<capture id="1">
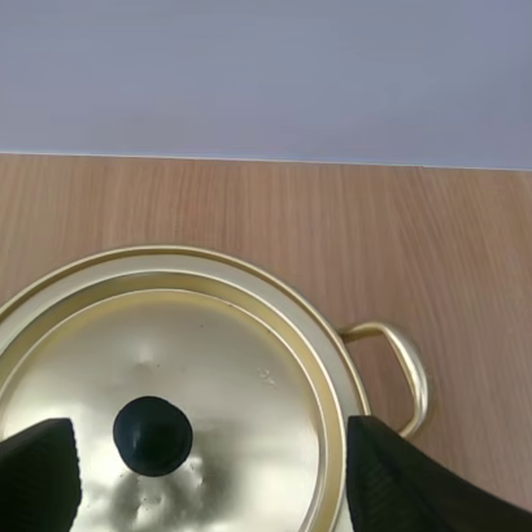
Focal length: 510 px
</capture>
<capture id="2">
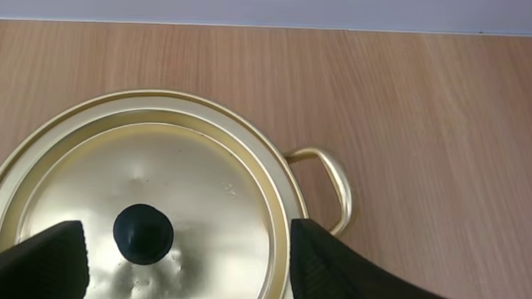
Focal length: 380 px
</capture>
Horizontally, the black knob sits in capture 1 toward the left.
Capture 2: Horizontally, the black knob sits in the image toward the left.
